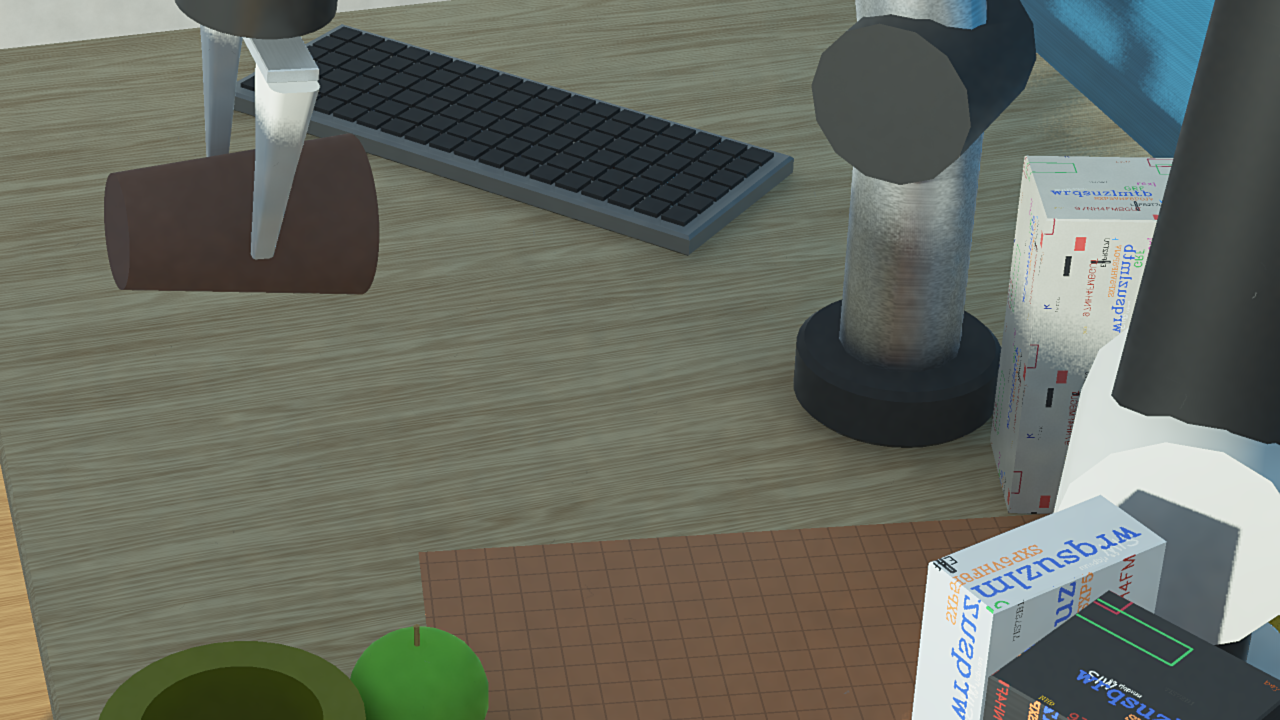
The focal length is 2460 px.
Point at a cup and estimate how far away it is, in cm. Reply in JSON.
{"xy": [213, 224], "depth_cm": 107.6}
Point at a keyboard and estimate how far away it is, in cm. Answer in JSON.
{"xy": [533, 140], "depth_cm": 155.5}
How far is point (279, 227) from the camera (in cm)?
106.2
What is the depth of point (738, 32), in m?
1.75
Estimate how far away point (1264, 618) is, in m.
1.01
